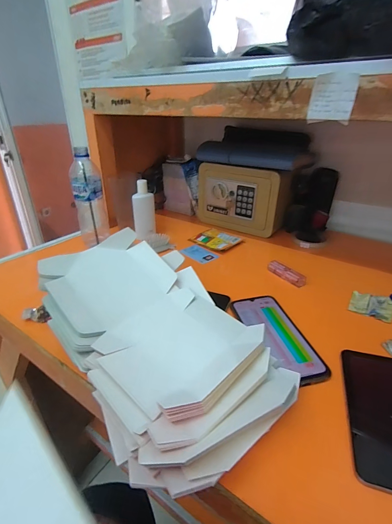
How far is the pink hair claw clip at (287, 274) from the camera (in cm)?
56.6
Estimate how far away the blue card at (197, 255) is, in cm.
66.5
